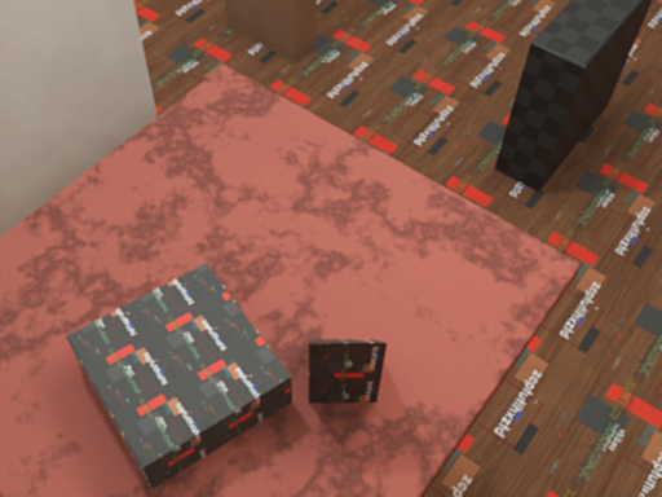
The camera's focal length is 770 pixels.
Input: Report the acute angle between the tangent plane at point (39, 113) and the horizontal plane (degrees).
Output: 90 degrees
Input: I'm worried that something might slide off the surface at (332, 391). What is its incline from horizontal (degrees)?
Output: 90 degrees
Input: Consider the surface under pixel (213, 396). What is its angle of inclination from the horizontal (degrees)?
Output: 0 degrees
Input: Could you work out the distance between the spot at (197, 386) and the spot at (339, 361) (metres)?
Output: 0.145 metres
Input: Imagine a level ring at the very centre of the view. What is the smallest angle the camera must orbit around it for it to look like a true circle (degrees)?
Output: 37 degrees
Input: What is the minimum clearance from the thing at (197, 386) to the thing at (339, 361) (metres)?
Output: 0.017 metres
